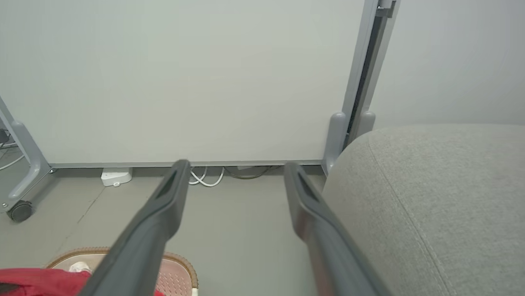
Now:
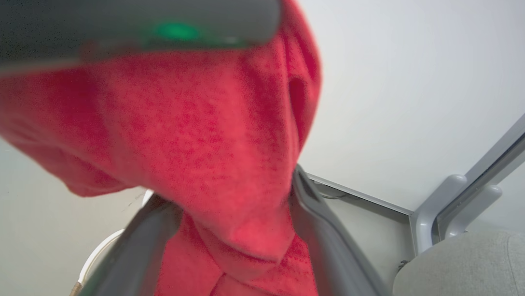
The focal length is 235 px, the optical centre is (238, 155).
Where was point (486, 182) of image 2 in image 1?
[360, 111]
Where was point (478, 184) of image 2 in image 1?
[356, 116]
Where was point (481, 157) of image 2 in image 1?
[345, 92]
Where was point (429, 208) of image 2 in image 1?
[330, 150]
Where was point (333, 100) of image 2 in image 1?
[213, 85]
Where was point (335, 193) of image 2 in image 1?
[258, 170]
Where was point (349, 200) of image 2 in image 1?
[274, 172]
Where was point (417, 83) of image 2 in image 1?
[270, 48]
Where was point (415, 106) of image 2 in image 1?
[277, 67]
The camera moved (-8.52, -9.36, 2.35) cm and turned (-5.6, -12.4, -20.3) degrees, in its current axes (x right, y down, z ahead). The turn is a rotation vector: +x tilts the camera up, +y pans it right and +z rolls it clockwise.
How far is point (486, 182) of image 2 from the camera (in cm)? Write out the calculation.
Match in image 1: (360, 111)
Lens distortion: too large to triangulate
Estimated depth: about 50.7 cm
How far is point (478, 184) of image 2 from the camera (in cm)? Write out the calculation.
Match in image 1: (356, 116)
Lens distortion: too large to triangulate
Estimated depth: about 51.8 cm
